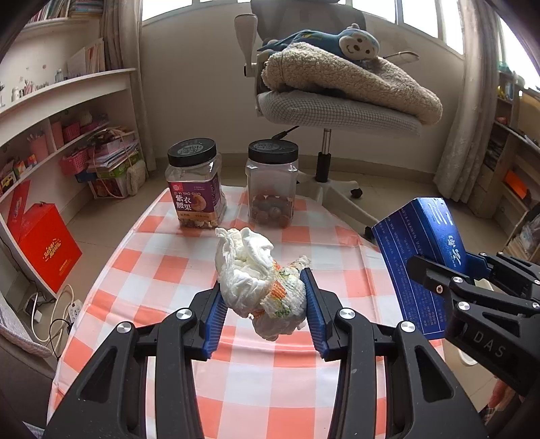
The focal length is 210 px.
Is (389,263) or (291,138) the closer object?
(389,263)

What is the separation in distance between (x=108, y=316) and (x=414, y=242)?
0.42m

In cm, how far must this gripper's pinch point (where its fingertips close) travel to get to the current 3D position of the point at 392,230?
10.4

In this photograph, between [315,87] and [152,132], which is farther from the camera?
[152,132]

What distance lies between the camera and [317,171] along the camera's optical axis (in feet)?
2.52

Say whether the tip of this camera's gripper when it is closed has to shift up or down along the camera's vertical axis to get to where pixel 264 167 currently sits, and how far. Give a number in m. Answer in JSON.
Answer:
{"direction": "up", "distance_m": 0.131}

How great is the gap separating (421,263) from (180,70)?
4.378ft

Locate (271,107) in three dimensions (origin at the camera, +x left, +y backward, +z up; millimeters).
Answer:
(-13, -410, 256)

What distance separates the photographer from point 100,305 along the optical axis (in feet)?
0.85

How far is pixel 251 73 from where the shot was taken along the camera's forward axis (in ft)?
2.10

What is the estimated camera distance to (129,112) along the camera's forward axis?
3.065ft

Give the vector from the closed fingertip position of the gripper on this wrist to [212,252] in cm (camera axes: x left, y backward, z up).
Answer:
(9.7, -24.1, -1.7)

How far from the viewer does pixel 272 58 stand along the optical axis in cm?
35.1

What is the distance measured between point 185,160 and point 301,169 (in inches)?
40.39

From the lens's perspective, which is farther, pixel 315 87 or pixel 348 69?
pixel 315 87

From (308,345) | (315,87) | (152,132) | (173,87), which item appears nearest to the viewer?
(308,345)

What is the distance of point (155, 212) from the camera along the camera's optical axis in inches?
18.42

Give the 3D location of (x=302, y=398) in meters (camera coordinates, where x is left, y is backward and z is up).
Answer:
(-0.044, -0.182, -0.212)

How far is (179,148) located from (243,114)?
0.88 m

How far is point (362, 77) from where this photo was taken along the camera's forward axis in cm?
34.9

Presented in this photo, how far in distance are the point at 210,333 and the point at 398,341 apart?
2.87 inches

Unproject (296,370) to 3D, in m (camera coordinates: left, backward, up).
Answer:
(-0.039, -0.214, -0.186)

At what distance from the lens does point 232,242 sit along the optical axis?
0.329 feet

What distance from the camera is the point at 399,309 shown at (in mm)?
268

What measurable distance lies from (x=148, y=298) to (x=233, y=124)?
42.78 inches

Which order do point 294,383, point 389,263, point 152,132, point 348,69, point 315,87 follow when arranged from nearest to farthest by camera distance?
point 389,263 → point 294,383 → point 348,69 → point 315,87 → point 152,132

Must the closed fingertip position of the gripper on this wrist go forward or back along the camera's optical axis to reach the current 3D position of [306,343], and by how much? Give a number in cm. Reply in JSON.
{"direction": "forward", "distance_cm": 11.2}
